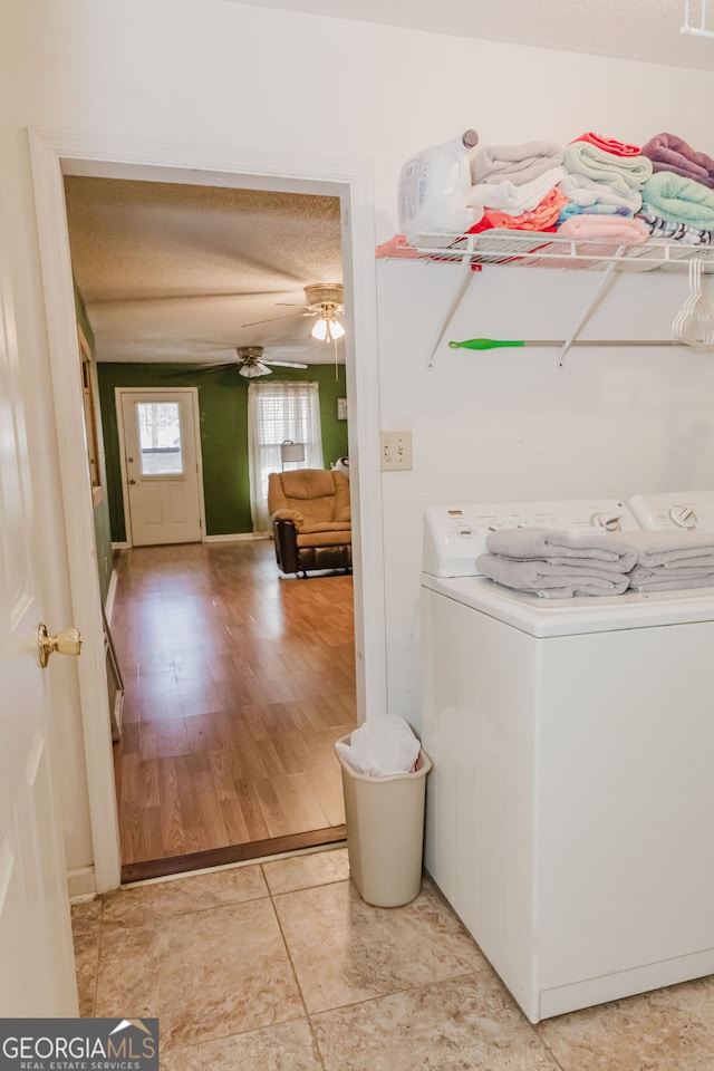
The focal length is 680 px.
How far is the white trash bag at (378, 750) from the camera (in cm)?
184.8
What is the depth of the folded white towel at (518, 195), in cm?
159.9
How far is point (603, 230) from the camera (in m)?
1.664
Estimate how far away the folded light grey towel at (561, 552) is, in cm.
140.8
